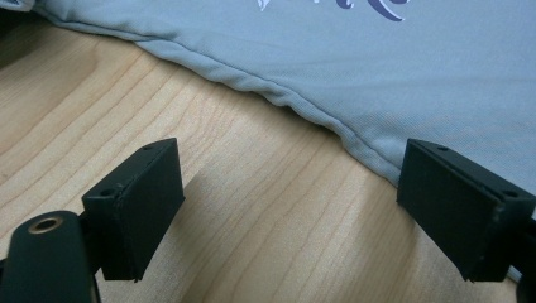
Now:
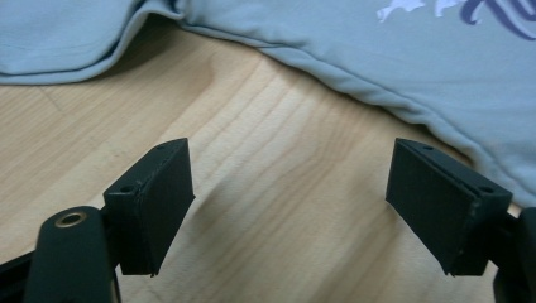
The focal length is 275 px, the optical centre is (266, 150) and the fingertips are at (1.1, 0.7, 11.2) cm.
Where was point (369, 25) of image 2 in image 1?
[250, 14]
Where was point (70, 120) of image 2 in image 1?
out of view
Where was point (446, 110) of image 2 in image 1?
[306, 89]
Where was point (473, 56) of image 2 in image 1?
[345, 37]
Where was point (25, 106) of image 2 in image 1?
out of view
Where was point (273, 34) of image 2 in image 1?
[145, 27]
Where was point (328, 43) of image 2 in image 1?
[200, 33]
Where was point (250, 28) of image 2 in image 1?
[121, 21]
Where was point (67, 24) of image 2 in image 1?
out of view
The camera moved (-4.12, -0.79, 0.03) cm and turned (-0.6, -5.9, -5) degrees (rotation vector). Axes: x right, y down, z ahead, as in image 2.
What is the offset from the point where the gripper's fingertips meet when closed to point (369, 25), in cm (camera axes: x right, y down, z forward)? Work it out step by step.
Same point in image 1: (250, 14)
Lens distortion: small
Without the rotation = (250, 14) rotated by (0.6, 5.9, 5) degrees = (290, 11)
Parallax in x = 290 − 369 = -79 px
Pixels from centre = 290 − 266 = 24 px
Depth = (focal length × move right − pixels from centre × move ahead) / parallax = (275 × (-4.12) − 24 × 0.03) / (-79) = (-1133 − 0.72) / (-79) = -1133.72 / (-79) = 14.4 cm
Right of the camera = (x − centre x) × depth / focal length = (369 − 266) × 14.4 / 275 = 5.4 cm
Down from the camera = (y − centre y) × depth / focal length = (25 − 150) × 14.4 / 275 = -6.5 cm
From the fingertips = (right, down, depth) − fingertips = (5.4, -6.5, 14.4) − (1.1, 0.7, 11.2) = (4.3, -7.2, 3.2) cm
If I closed now, would that point be between the fingertips? no
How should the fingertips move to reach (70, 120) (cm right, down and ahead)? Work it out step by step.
Same point in image 1: out of view, so can't triangulate
Depth by eye ≈ 12.6 cm
Right of the camera = (x − centre x) × depth / focal length = (70 − 266) × 12.6 / 275 = -9.0 cm
Down from the camera = (y − centre y) × depth / focal length = (120 − 150) × 12.6 / 275 = -1.4 cm
From the fingertips = (right, down, depth) − fingertips = (-9.0, -1.4, 12.6) − (1.1, 0.7, 11.2) = (-10.1, -2.1, 1.4) cm
If I closed now, would that point be between the fingertips? no
